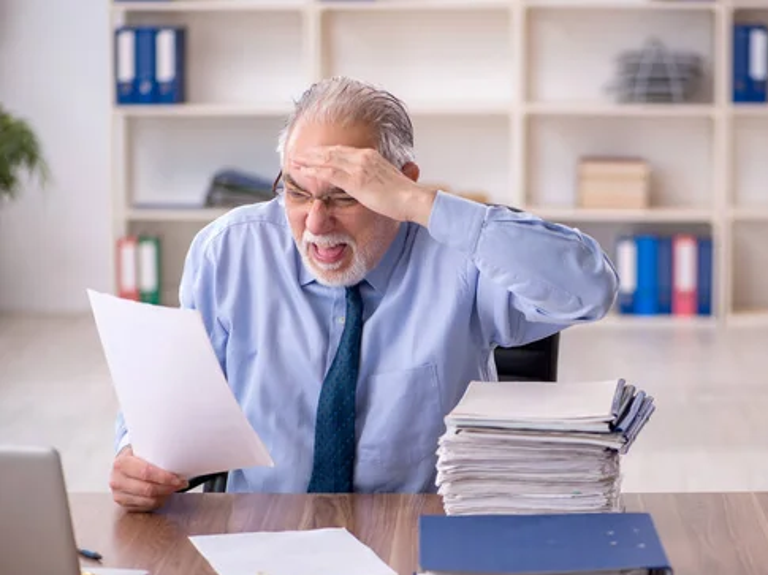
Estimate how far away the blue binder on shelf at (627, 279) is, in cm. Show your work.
Edges: (626, 236), (626, 314)
Physical span ≈ 33.0 cm
Span in pixels = 314 - 236 = 78 px
Focal length ≈ 1560 px
Distance from the camera = focal length * physical span / span in pixels = 1560 * 33.0 / 78 = 660.0 cm
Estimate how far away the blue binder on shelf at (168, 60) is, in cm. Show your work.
Edges: (170, 27), (169, 103)
Physical span ≈ 32.1 cm
Span in pixels = sqrt((170 - 169)^2 + (103 - 27)^2) = 76 px
Distance from the camera = focal length * physical span / span in pixels = 1560 * 32.1 / 76 = 658.9 cm
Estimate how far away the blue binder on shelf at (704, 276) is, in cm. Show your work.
Edges: (704, 236), (704, 315)
Physical span ≈ 33.5 cm
Span in pixels = 315 - 236 = 79 px
Distance from the camera = focal length * physical span / span in pixels = 1560 * 33.5 / 79 = 661.5 cm
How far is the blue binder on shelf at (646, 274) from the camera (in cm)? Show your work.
Edges: (646, 235), (646, 315)
Physical span ≈ 33.8 cm
Span in pixels = 315 - 235 = 80 px
Distance from the camera = focal length * physical span / span in pixels = 1560 * 33.8 / 80 = 659.1 cm
